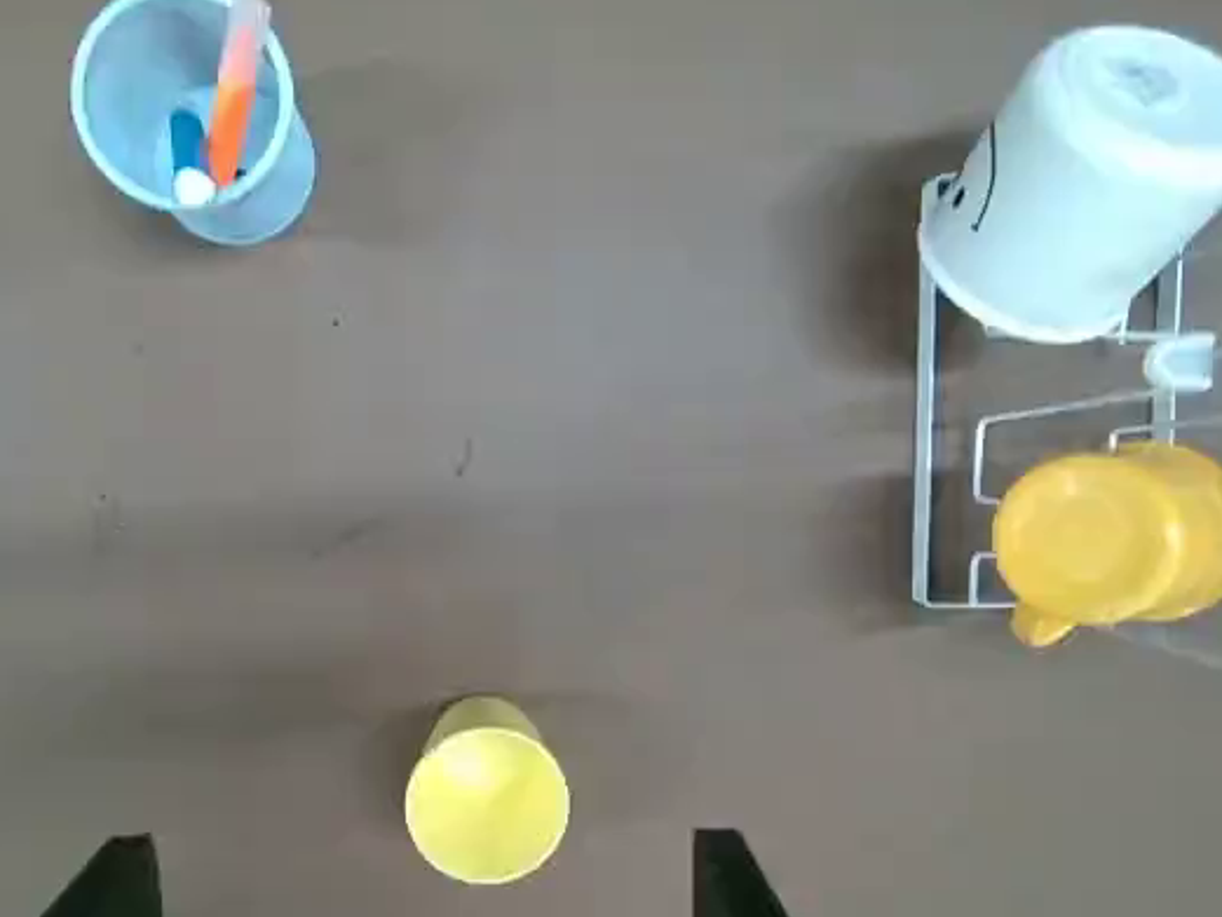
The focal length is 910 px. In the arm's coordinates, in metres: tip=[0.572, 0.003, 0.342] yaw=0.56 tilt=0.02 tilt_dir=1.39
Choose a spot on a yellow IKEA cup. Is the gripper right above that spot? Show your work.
Yellow IKEA cup: at (486, 805)
Where the gripper would land: (460, 558)
Gap right in the image ≈ 0.013 m
Gap up in the image ≈ -0.119 m
Image right, in the arm's axes = (cos(yaw), sin(yaw)) = (cos(0.56), sin(0.56)) = (0.847, 0.531)
Image up, in the arm's axes = (-sin(yaw), cos(yaw)) = (-0.531, 0.847)
Move = gap right × image right + gap up × image up = 0.013 × (0.847, 0.531) + (-0.119) × (-0.531, 0.847) = (0.074, -0.094) m
Goal = tip + move = (0.572, 0.003) + (0.074, -0.094) = (0.646, -0.091) m
Length of the move = √(0.074² + (-0.094)²) = 0.120 m
Lined up (within 0.02 m)? 0.120 ≥ 0.02, so no
